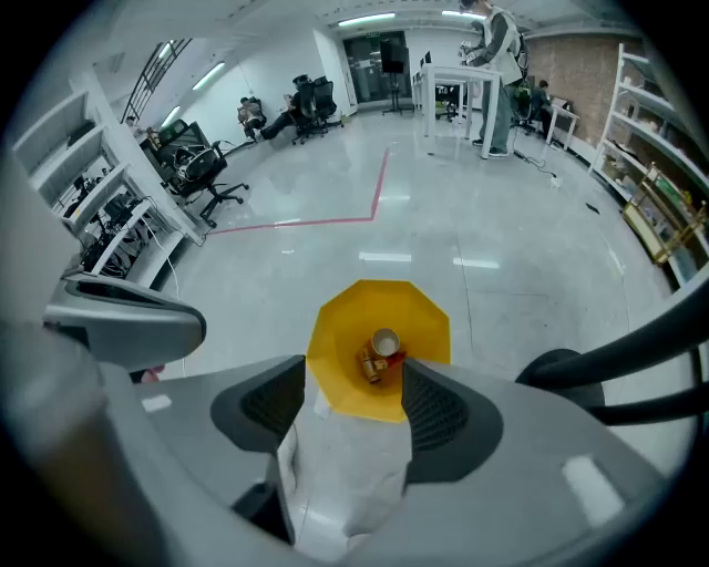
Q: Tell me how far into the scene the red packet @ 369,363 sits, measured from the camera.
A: It's roughly 42.2 centimetres from the lens.
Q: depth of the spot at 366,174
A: I'd say 116.3 centimetres.
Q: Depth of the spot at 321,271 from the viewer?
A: Somewhere near 70.4 centimetres.
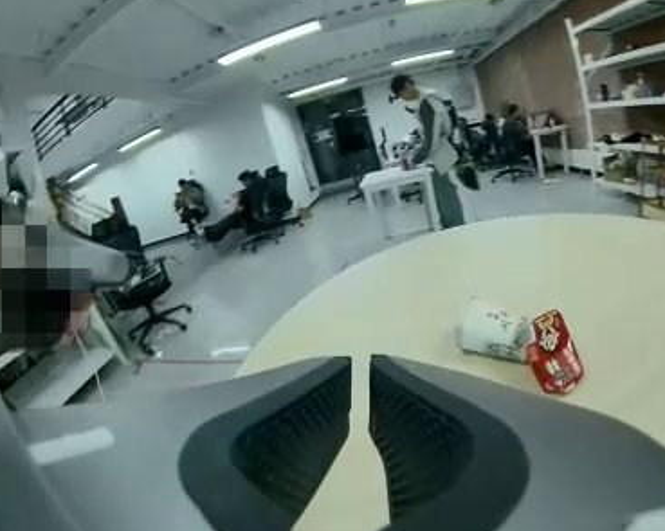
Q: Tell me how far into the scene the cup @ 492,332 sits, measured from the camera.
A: It's roughly 30.0 centimetres from the lens.
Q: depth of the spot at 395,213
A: I'd say 386.5 centimetres.
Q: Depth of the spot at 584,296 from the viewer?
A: Somewhere near 33.3 centimetres.
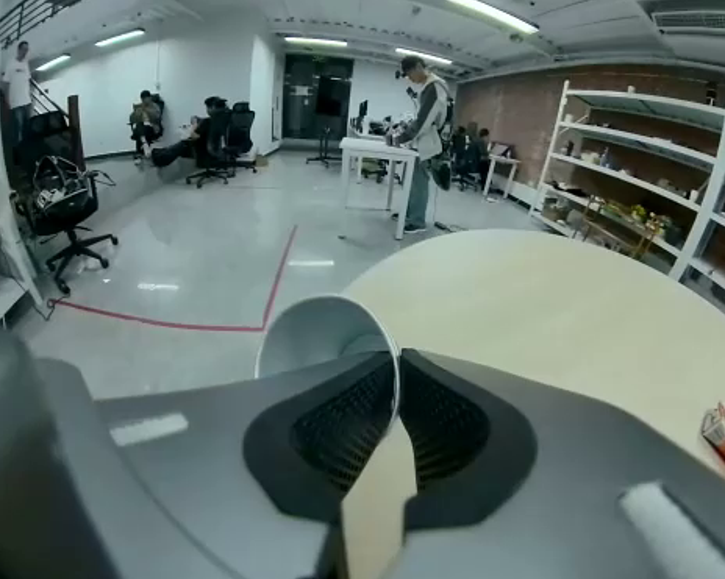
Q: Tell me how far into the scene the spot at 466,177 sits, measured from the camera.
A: It's roughly 408.7 centimetres from the lens.
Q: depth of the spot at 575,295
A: I'd say 29.3 centimetres.
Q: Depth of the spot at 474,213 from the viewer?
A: Somewhere near 282.4 centimetres.
